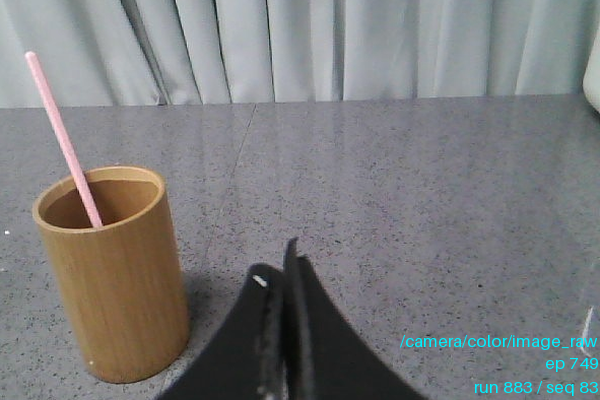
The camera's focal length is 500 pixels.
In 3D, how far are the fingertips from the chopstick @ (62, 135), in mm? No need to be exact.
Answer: 274
